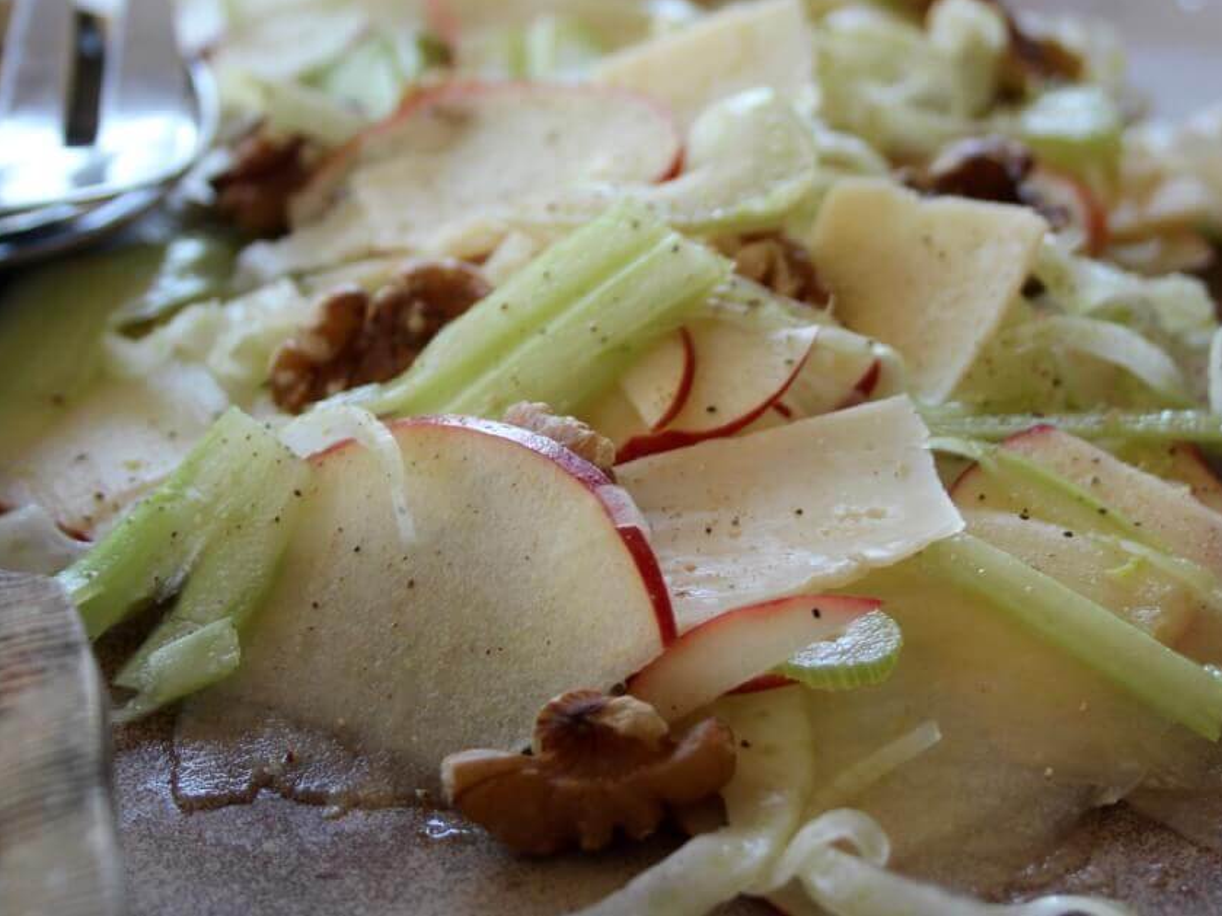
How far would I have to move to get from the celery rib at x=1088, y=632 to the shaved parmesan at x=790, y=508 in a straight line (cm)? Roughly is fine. Close to 4 cm.
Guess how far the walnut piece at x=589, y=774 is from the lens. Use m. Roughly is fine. Looks like 0.25 m.
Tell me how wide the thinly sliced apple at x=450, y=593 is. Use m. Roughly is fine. 0.05 m or so.
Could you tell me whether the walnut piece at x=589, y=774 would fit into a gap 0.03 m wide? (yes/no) Yes.
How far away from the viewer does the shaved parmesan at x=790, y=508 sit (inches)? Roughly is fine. 11 in from the camera.
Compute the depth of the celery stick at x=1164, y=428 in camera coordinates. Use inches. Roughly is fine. Its depth is about 12 in.
